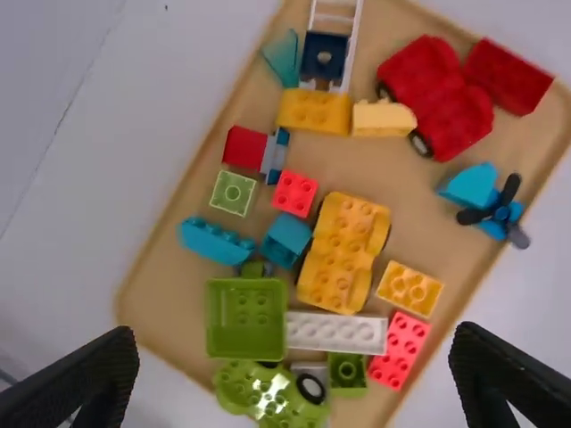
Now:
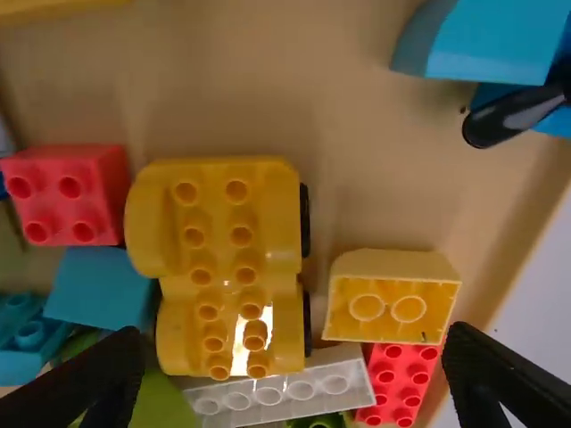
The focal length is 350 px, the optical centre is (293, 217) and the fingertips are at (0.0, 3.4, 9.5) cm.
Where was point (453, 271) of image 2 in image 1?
[441, 280]
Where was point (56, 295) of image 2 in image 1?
[275, 226]
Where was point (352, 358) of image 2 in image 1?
[382, 317]
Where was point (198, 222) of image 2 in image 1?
[347, 219]
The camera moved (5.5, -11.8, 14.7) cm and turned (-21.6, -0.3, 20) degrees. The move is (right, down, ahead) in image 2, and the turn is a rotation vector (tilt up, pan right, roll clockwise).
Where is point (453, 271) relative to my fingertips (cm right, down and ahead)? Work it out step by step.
Match in image 1: (441, 280)
Lens distortion: small
Without the rotation = (441, 280) rotated by (21.6, 0.3, -20) degrees = (437, 92)
Parallax in y = 92 - 271 = -179 px
Pixels from centre = 92 - 217 = -125 px
Depth = (focal length * move down - pixels from centre * move ahead) / parallax = (350 * (-11.8) - (-125) * 14.7) / (-179) = (-4130 - (-1837.5)) / (-179) = -2292.5 / (-179) = 12.8 cm
Right of the camera = (x - centre x) * depth / focal length = (453 - 293) * 12.8 / 350 = 5.9 cm
Down from the camera = (y - centre y) * depth / focal length = (271 - 217) * 12.8 / 350 = 2.0 cm
Offset = (right, down, depth) - fingertips = (5.9, 2.0, 12.8) - (0.0, 3.4, 9.5) = (5.9, -1.4, 3.3) cm
Is that point where the fingertips would close? no
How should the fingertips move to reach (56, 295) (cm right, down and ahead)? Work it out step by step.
Match in image 1: (275, 226)
Lens distortion: small
Without the rotation = (275, 226) rotated by (21.6, 0.3, -20) degrees = (256, 98)
Parallax in x = 256 - 56 = 200 px
Pixels from centre = 256 - 293 = -37 px
Depth = (focal length * move right - pixels from centre * move ahead) / parallax = (350 * 5.5 - (-37) * 14.7) / 200 = (1925 - (-543.9)) / 200 = 2468.9 / 200 = 12.3 cm
Right of the camera = (x - centre x) * depth / focal length = (56 - 293) * 12.3 / 350 = -8.3 cm
Down from the camera = (y - centre y) * depth / focal length = (295 - 217) * 12.3 / 350 = 2.7 cm
Offset = (right, down, depth) - fingertips = (-8.3, 2.7, 12.3) - (0.0, 3.4, 9.5) = (-8.3, -0.7, 2.8) cm
Is that point where the fingertips would close? no
